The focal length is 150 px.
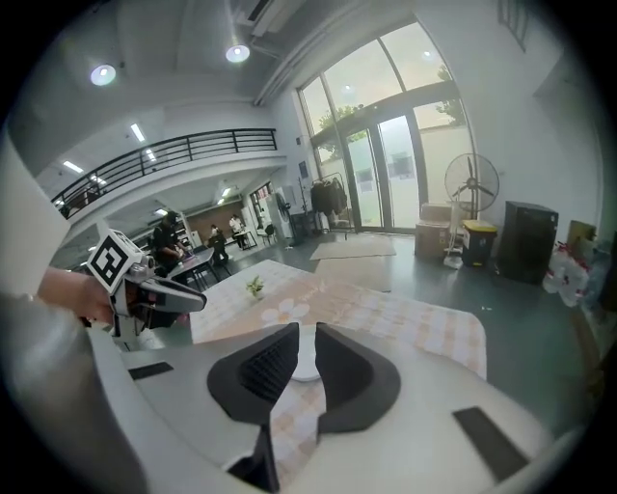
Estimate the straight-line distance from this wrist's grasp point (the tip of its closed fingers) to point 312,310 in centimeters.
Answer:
40.0

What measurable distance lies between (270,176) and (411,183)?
14.466 ft

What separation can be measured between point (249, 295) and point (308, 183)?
364.2 cm

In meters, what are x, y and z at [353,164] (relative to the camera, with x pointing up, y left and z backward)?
(1.921, -1.005, -2.951)

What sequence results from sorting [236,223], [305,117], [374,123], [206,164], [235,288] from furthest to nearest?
[236,223] → [305,117] → [206,164] → [374,123] → [235,288]

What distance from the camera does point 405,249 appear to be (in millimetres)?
2222

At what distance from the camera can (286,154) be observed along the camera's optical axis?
3809 mm

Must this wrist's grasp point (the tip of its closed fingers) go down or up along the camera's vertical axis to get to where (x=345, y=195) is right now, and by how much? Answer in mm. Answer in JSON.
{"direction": "up", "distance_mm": 1288}

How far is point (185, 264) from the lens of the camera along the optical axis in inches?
61.45

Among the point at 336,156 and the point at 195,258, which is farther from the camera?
the point at 336,156

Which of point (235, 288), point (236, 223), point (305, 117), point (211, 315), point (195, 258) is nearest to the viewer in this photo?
point (211, 315)

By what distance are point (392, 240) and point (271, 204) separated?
372.9cm

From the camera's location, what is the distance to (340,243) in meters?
3.138

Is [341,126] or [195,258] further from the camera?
[341,126]

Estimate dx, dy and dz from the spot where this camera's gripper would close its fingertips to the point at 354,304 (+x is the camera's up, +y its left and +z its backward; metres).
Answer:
(-0.136, -0.157, -0.345)

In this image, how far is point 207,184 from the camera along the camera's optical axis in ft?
10.896

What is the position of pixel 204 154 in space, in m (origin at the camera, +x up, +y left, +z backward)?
(2.291, 2.572, -2.693)

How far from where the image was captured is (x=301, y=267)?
8.165 feet

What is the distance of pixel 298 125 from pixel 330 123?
0.877m

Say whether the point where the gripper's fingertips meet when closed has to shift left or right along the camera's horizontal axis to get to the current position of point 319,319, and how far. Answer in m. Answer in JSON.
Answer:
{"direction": "right", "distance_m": 0.038}

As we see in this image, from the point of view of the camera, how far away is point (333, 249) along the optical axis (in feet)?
9.595

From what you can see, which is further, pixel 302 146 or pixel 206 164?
pixel 302 146

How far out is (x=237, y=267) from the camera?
10.502 ft

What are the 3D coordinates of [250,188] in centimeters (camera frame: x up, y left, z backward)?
(258.4, 258.1, -571.4)

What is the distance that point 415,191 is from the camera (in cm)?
226.5

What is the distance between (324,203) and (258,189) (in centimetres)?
370.8

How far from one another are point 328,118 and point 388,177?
207.9 centimetres
